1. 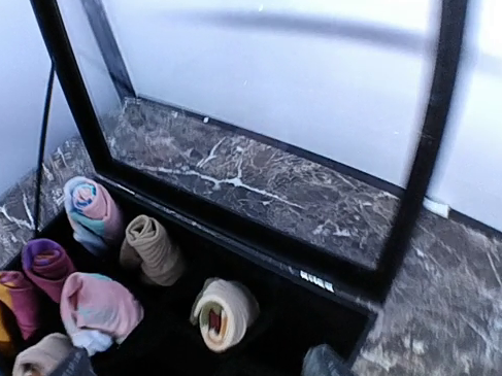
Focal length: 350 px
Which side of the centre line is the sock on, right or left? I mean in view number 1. left
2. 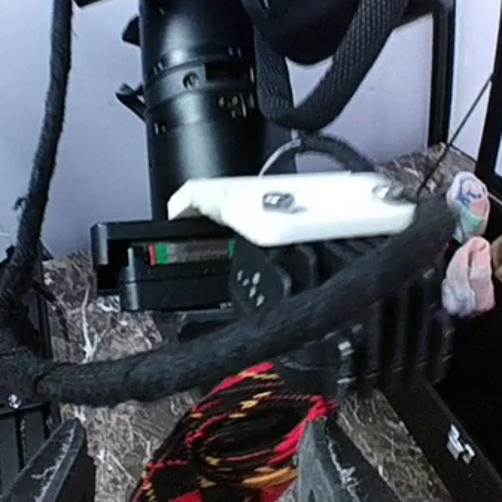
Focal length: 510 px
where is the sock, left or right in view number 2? right
